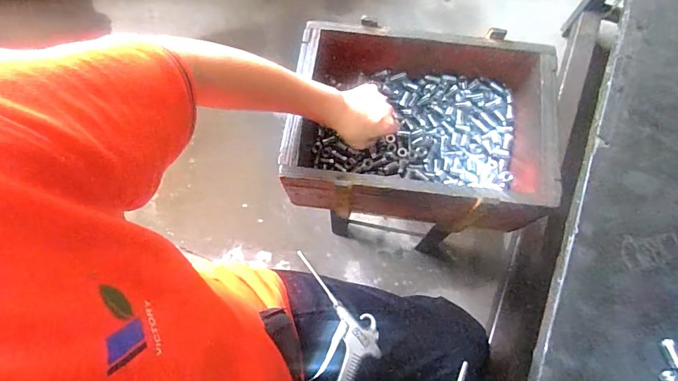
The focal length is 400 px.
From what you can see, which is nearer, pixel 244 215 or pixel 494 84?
pixel 494 84

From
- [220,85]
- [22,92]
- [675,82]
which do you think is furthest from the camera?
[675,82]

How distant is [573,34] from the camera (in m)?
1.11

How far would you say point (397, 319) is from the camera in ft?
1.83

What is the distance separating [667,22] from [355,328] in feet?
1.83

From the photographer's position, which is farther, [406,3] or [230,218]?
[406,3]

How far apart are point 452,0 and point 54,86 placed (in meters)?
1.27

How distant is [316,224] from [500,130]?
0.56 meters

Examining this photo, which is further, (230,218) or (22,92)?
(230,218)

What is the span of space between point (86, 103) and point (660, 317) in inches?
21.15

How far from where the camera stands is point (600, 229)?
0.43 meters

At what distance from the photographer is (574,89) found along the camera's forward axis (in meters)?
1.04

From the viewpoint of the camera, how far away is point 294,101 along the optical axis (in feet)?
1.55

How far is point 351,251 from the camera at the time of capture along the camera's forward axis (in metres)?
1.02

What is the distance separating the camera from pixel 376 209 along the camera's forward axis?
608 millimetres

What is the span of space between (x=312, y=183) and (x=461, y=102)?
0.977 ft

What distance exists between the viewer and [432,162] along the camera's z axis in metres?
0.65

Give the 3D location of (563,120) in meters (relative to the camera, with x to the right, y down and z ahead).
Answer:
(0.585, -0.181, 1.029)

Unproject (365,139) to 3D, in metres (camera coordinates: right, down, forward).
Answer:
(0.037, -0.072, 0.555)

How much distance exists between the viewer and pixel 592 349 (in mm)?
402

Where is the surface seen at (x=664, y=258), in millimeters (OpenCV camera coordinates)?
(344, 72, 418)

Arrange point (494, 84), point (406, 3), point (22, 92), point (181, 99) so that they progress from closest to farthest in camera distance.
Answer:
point (22, 92) < point (181, 99) < point (494, 84) < point (406, 3)

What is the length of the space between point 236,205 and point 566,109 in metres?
0.91
